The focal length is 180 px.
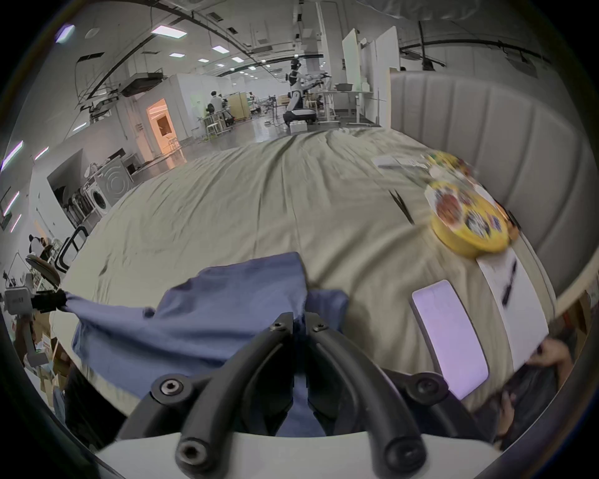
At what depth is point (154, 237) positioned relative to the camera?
14.75 inches

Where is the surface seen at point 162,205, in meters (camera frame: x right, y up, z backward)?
(-0.497, 0.125, -0.508)

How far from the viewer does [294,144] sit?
693mm

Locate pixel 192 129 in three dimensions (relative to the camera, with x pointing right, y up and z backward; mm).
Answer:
(-4001, 4109, -4966)

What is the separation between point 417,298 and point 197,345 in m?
0.278

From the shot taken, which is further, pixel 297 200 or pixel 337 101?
pixel 337 101

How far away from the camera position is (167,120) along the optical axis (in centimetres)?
453.6

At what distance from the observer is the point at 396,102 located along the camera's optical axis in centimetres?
63.8

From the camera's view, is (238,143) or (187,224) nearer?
(187,224)

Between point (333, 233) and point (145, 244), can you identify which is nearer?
point (333, 233)

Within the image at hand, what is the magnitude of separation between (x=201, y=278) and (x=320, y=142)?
67.8 centimetres

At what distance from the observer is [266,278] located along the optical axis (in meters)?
0.232

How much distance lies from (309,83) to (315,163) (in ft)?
12.636

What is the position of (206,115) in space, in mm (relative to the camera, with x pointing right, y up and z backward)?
(-3242, 4346, -4635)

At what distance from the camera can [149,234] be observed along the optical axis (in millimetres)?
390

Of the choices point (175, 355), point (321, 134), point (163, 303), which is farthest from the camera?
point (321, 134)

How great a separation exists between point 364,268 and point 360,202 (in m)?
0.163

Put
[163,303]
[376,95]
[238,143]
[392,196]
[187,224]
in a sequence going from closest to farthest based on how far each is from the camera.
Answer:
[163,303] → [392,196] → [187,224] → [376,95] → [238,143]

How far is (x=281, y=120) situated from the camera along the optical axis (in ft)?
13.750

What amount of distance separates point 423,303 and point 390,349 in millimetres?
76

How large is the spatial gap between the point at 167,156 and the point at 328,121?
5.406 meters

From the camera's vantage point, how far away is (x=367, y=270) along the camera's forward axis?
0.239 metres

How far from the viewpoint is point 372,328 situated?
0.183 m
